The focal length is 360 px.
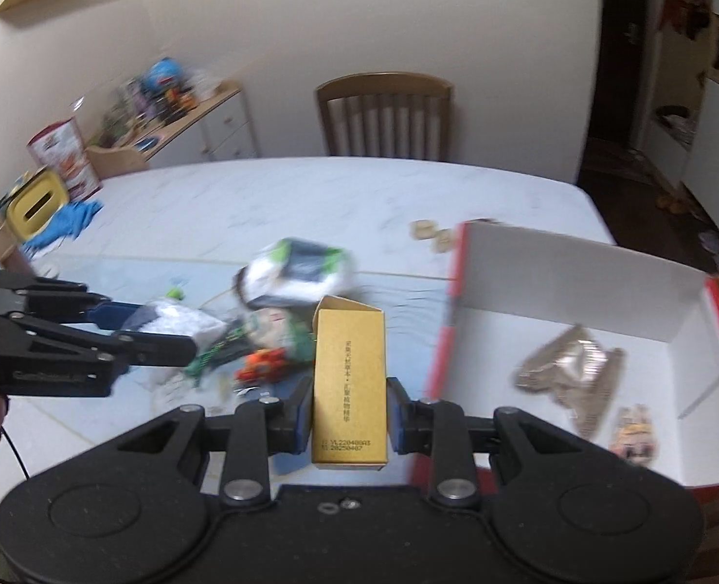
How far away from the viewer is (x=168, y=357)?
16.3 cm

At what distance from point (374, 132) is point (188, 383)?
3.672 ft

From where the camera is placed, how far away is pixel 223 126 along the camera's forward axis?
1132 millimetres

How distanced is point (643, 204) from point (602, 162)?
1.595ft

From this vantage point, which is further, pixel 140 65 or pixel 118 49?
pixel 140 65

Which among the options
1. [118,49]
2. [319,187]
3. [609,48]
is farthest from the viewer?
[609,48]

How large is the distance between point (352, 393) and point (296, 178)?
0.56 m

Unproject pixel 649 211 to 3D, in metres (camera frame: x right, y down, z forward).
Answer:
(1.855, -0.530, 1.729)

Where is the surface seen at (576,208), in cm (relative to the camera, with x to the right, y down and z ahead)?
(35.2, -13.7, 50.1)

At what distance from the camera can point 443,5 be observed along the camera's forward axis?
2.858ft

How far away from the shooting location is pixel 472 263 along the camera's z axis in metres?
0.34

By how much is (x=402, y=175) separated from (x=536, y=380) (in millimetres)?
417

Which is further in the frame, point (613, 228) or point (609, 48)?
point (609, 48)

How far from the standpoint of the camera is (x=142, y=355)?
0.15 meters

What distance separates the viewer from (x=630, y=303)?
301 mm

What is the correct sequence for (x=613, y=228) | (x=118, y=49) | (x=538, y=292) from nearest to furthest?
(x=538, y=292) → (x=118, y=49) → (x=613, y=228)

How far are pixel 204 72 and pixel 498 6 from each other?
1.07m

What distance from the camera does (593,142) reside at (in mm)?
2256

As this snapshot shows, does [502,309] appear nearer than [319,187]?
Yes

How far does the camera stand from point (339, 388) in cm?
13.1

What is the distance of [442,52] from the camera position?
999 mm

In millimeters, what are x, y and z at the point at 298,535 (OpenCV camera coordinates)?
(-9, 37, 45)

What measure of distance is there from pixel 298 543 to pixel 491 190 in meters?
0.58
